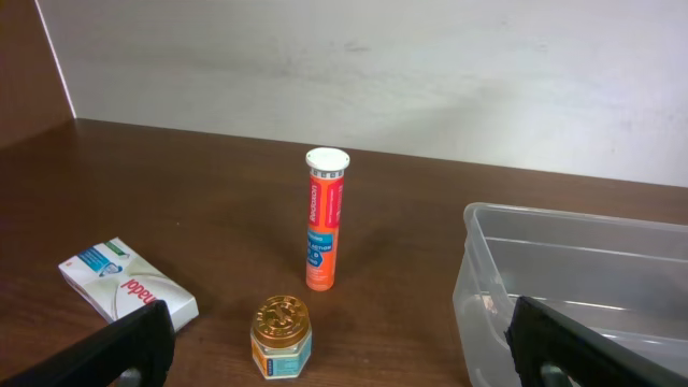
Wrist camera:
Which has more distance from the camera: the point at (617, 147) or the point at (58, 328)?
point at (617, 147)
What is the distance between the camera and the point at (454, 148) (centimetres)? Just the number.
61.8
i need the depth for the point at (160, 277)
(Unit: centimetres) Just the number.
29.4
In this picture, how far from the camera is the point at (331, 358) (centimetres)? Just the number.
27.4
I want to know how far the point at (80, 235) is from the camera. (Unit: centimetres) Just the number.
37.5
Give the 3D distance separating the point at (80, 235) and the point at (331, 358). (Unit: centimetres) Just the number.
30.7
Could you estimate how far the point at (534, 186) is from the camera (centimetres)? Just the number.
56.6
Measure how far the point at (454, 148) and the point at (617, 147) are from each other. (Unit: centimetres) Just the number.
27.3
